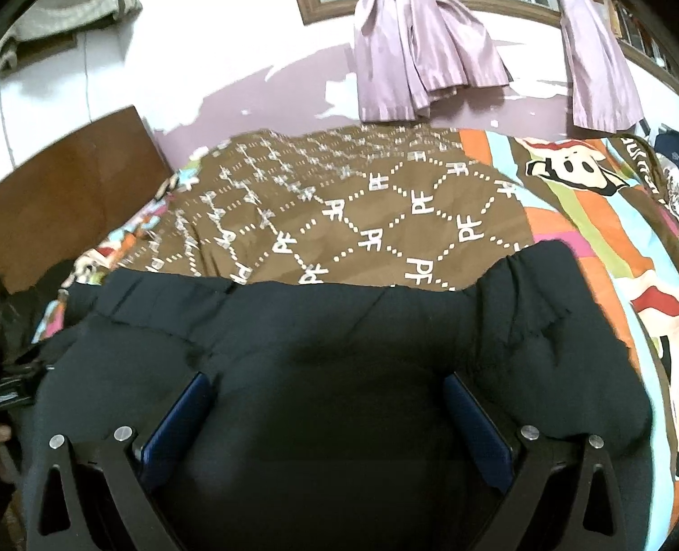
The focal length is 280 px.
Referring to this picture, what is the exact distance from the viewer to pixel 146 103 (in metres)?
0.890

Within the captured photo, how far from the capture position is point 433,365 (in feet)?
0.418

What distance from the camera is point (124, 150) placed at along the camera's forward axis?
83.4 centimetres

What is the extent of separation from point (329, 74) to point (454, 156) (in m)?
0.701

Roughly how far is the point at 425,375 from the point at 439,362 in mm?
11

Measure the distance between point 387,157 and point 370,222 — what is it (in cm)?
14.6

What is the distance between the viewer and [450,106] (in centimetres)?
72.9

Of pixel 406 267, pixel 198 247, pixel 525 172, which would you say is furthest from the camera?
pixel 525 172

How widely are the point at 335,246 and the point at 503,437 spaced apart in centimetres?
26.1

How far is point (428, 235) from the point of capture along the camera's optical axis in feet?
0.903

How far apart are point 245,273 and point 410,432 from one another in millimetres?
278

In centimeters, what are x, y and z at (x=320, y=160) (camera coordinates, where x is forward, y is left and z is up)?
(64.7, 4.5, 28.6)

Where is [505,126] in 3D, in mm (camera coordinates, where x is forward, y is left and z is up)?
(712, -563, 513)

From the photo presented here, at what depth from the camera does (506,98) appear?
0.646 metres

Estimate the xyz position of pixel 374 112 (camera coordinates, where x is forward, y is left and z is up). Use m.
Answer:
(0.779, -0.116, 0.527)

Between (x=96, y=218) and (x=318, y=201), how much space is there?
98.7cm

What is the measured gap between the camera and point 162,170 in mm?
1055

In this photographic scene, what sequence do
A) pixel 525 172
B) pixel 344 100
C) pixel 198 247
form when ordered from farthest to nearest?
pixel 344 100 > pixel 525 172 > pixel 198 247

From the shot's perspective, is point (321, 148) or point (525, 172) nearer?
point (525, 172)

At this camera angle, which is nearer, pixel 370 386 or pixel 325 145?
pixel 370 386

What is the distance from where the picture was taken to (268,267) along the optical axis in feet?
1.026

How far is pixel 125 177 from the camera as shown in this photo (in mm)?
855

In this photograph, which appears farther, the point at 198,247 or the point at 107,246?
the point at 107,246
